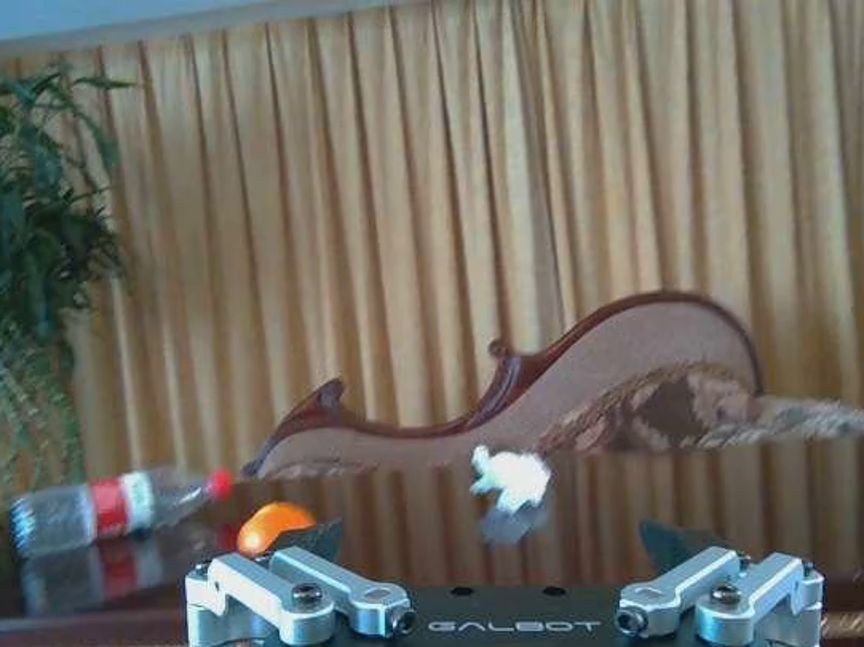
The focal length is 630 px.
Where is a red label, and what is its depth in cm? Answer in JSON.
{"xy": [109, 502], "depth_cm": 63.4}
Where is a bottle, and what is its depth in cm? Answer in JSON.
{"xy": [74, 515], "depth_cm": 60.9}
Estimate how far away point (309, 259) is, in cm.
257.3
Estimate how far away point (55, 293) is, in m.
1.984
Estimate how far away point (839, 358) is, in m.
2.394
